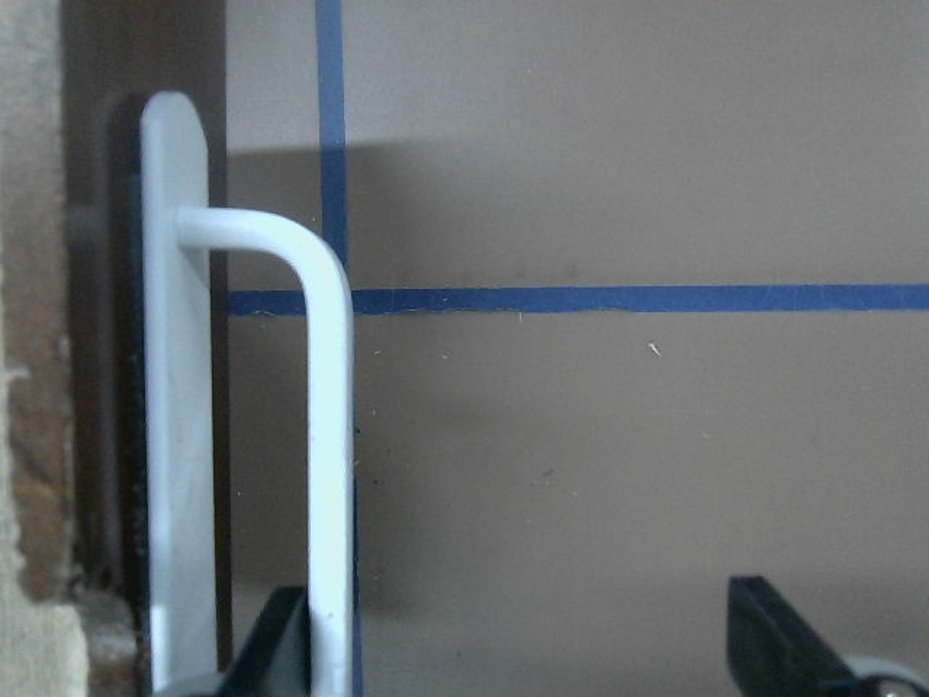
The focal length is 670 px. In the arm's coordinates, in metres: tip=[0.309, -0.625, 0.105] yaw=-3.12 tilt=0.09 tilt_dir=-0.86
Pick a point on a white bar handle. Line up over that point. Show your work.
White bar handle: at (325, 436)
Going straight down, the gripper lands at: (516, 491)
Offset right in the picture ≈ -0.039 m
Offset up in the picture ≈ 0.041 m
Picture right, in the arm's axes = (cos(yaw), sin(yaw)) = (cos(-3.12), sin(-3.12)) = (-1.000, -0.022)
Picture up, in the arm's axes = (-sin(yaw), cos(yaw)) = (0.022, -1.000)
Move = offset right × picture right + offset up × picture up = -0.039 × (-1.000, -0.022) + 0.041 × (0.022, -1.000) = (0.040, -0.040) m
Goal = tip + move = (0.309, -0.625) + (0.040, -0.040) = (0.349, -0.665) m
Length of the move = √(0.040² + (-0.040)²) = 0.057 m
Lined up before the move (within 0.02 m)? 0.057 ≥ 0.02, so no
